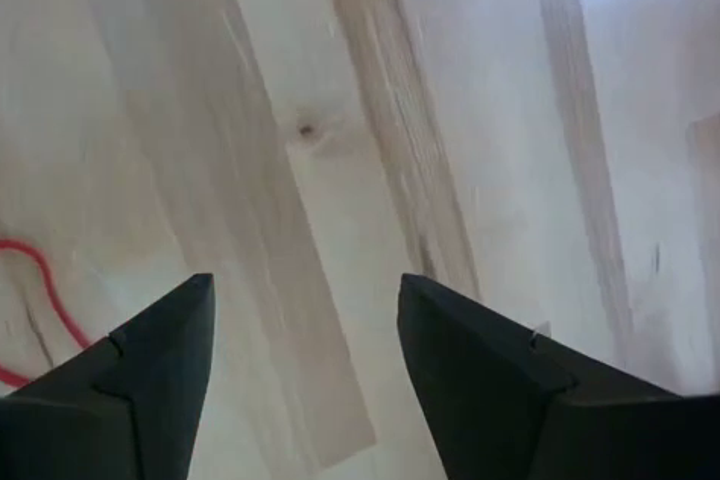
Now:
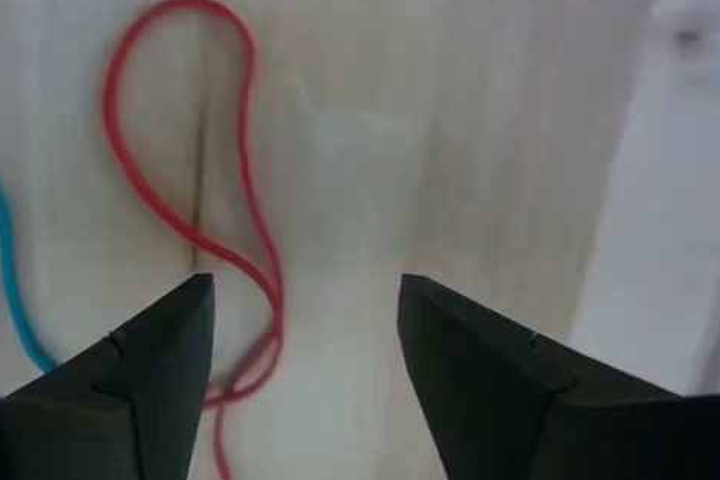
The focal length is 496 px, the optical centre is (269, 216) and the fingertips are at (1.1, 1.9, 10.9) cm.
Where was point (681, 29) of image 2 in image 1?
[301, 126]
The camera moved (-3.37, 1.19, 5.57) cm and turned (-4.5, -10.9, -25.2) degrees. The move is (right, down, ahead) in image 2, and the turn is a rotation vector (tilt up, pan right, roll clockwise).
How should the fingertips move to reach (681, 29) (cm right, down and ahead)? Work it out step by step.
In image 1: (301, 126)
Lens distortion: small
Corrected for the turn = (301, 126) rotated by (4.5, 10.9, 25.2) degrees = (443, 127)
Disparity in x = 443 − 681 = -238 px
Pixels from centre = 443 − 269 = 174 px
Depth = (focal length × move right − pixels from centre × move ahead) / disparity = (496 × (-3.37) − 174 × 5.57) / (-238) = (-1671.52 − 969.18) / (-238) = -2640.7 / (-238) = 11.1 cm
Right of the camera ≈ 9.4 cm
Down from the camera ≈ -4.2 cm
From the fingertips = (right, down, depth) − fingertips = (9.4, -4.2, 11.1) − (1.1, 1.9, 10.9) = (8.3, -6.1, 0.2) cm
Would closing now pinch that exact spot? no
